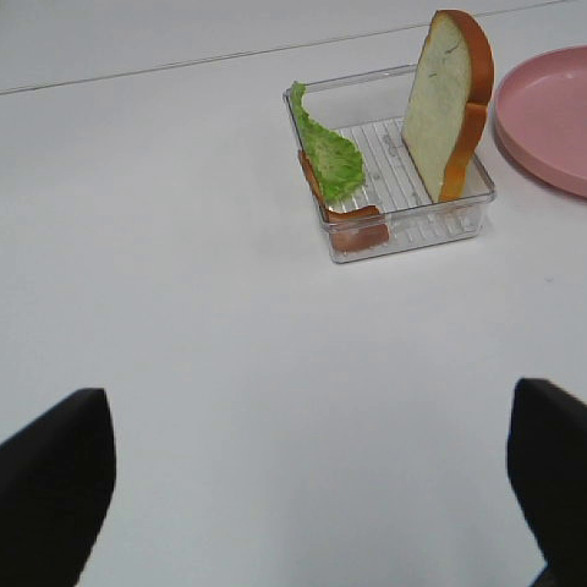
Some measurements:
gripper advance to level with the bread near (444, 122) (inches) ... 14.9
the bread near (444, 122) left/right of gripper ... right
